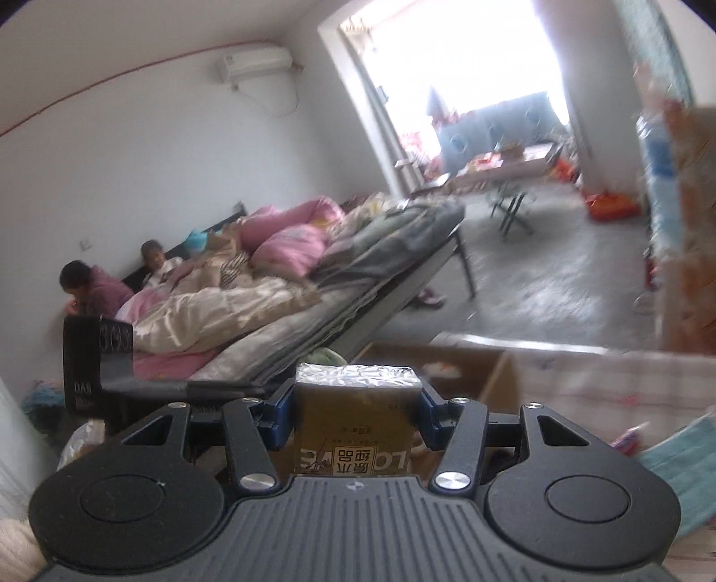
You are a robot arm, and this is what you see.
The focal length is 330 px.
Estimate depth: the point at (462, 30). In metres, please. Leave out the unit. 2.36
Does the point at (543, 126) lie beyond 2 m of the camera? Return a boolean. True
From where this photo was taken, how far away is the point at (397, 186), in metres? Leave out the unit. 3.05
Need the camera-distance difference: the point at (533, 97) minus the point at (574, 317). In metres, please. Leave out the unit. 1.38
In this picture, how far from the camera is the point at (526, 198), in metres? Leave out the unit. 2.56
What depth would a depth sensor at the camera report for the point at (479, 204), in metres? Leave out the unit. 2.88
